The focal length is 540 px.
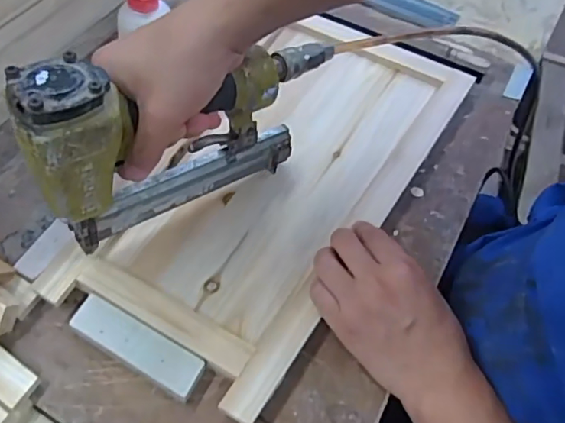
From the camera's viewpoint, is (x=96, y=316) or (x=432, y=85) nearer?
(x=96, y=316)

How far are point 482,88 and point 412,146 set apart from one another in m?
0.139

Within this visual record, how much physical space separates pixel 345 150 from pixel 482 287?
19.0 cm

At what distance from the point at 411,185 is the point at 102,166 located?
31.8 centimetres

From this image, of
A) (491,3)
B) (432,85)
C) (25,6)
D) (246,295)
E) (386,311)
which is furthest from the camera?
(491,3)

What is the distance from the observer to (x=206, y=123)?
0.391 m

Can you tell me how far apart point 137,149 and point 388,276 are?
20.1cm

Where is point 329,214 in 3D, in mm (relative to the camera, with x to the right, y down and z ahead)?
(44, 3, 512)

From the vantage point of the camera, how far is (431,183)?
555 millimetres

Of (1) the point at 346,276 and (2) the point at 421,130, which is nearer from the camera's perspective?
(1) the point at 346,276

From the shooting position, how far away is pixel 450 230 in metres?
0.523

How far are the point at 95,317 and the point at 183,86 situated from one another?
200mm

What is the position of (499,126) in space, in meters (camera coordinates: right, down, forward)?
(0.238, -0.094, 0.615)

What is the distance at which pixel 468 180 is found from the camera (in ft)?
1.846

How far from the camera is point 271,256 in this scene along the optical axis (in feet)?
1.549

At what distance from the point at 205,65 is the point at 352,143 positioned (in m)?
0.250

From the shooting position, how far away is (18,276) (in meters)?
0.435

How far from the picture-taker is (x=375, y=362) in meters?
0.412

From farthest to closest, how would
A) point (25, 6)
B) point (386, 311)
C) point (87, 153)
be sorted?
point (25, 6) > point (386, 311) > point (87, 153)

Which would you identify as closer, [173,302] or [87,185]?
[87,185]

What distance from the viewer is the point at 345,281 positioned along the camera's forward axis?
0.414 meters

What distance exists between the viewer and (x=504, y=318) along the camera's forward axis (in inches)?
16.20

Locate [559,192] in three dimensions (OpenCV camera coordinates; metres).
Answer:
(0.291, -0.020, 0.593)
